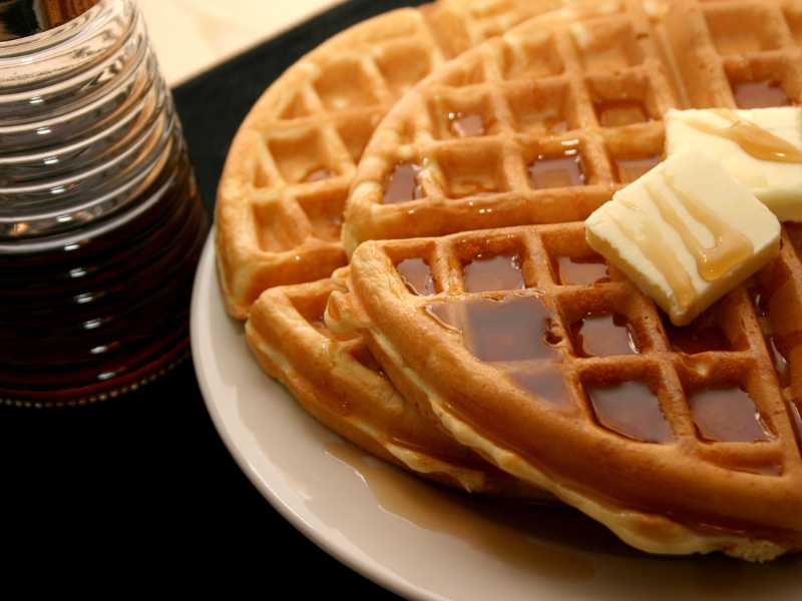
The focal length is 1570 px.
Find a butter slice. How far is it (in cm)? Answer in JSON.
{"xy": [666, 243], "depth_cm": 34.9}
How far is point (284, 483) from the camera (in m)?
0.351
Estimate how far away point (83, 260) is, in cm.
40.8
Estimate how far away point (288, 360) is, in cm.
37.0
